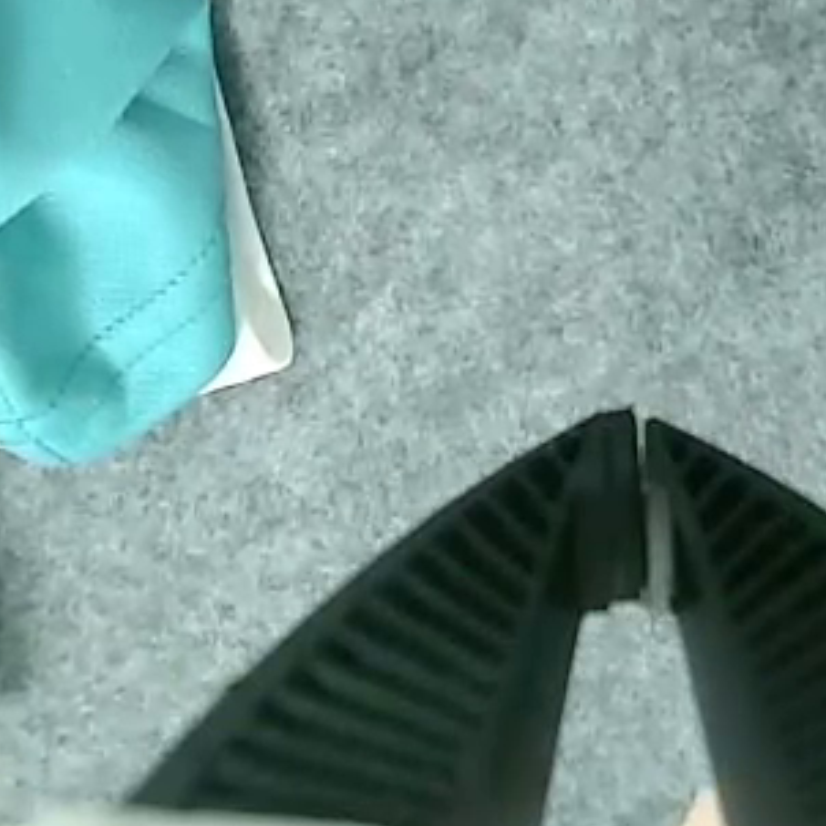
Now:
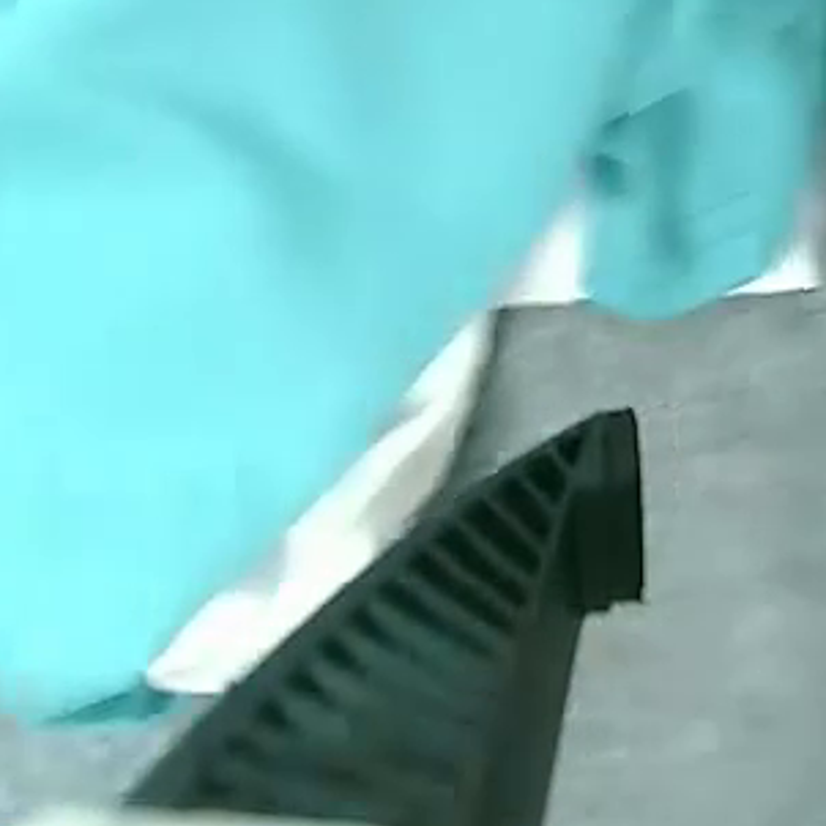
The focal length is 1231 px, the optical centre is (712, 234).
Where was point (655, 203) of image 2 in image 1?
[18, 354]
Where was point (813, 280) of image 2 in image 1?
[279, 360]
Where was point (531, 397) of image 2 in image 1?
[31, 532]
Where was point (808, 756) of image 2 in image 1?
hidden
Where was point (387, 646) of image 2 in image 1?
on the gripper
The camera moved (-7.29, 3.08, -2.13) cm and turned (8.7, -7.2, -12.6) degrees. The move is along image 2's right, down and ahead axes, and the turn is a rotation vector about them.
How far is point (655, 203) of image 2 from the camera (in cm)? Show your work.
Match in image 1: (18, 354)
Lens distortion: small
With the camera's turn undone = (18, 354) rotated by (-8.7, 7.2, 12.6) degrees = (170, 399)
Parallax in x = 170 - 655 = -485 px
Pixels from centre = 170 - 712 = -542 px
Depth = (focal length * move right - pixels from centre * move ahead) / parallax = (1231 * (-7.29) - (-542) * (-2.13)) / (-485) = (-8973.99 - 1154.46) / (-485) = -10128.45 / (-485) = 20.9 cm
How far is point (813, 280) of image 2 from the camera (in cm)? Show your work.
Match in image 1: (279, 360)
Lens distortion: small
With the camera's turn undone = (279, 360) rotated by (-8.7, 7.2, 12.6) degrees = (401, 463)
Parallax in x = 401 - 813 = -412 px
Pixels from centre = 401 - 712 = -311 px
Depth = (focal length * move right - pixels from centre * move ahead) / parallax = (1231 * (-7.29) - (-311) * (-2.13)) / (-412) = (-8973.99 - 662.43) / (-412) = -9636.42 / (-412) = 23.4 cm
